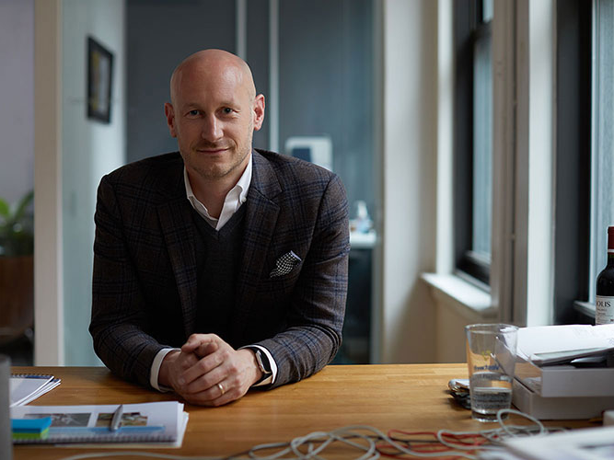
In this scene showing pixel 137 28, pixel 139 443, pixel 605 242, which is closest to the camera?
pixel 139 443

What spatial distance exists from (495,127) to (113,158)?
207cm

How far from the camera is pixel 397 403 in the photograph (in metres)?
1.29

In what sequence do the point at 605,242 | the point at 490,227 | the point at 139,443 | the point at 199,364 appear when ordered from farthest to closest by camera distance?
1. the point at 490,227
2. the point at 605,242
3. the point at 199,364
4. the point at 139,443

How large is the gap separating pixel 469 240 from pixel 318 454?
248cm

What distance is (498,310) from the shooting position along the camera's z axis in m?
2.47

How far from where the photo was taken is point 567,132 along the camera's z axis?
217 centimetres

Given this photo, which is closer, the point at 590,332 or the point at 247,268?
the point at 590,332

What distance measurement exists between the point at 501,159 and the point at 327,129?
1.55 metres

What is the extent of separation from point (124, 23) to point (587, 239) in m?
2.62

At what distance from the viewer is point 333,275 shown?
170 cm

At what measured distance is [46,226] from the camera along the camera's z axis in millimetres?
3270

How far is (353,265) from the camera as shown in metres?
3.86

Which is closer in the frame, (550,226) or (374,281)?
(550,226)

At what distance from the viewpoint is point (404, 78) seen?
3421 mm

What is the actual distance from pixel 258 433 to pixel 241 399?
0.21 metres

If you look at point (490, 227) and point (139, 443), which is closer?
point (139, 443)

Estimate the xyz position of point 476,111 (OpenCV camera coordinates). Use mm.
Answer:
(773, -540, 3277)

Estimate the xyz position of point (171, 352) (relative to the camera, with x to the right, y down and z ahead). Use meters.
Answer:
(-0.27, 0.25, 1.44)

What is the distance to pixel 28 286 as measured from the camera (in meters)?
3.45

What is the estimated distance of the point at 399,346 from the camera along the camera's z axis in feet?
11.4

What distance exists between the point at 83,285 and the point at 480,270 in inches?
74.6

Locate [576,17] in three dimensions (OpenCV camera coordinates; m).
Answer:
(0.81, -0.64, 2.16)
